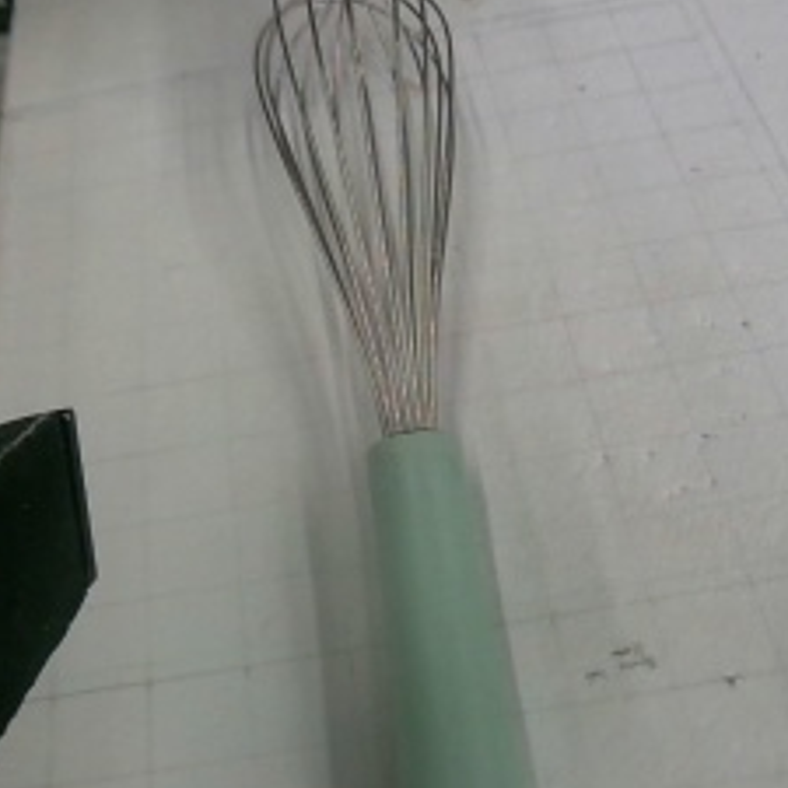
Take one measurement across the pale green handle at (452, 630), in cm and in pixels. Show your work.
Actual span ~ 2.4 cm
Edges: (391, 636), (503, 626)
Span in the image = sqrt((503 - 391)**2 + (636 - 626)**2) = 112 px
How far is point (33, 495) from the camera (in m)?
0.080
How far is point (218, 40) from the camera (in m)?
0.277
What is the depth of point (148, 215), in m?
0.243
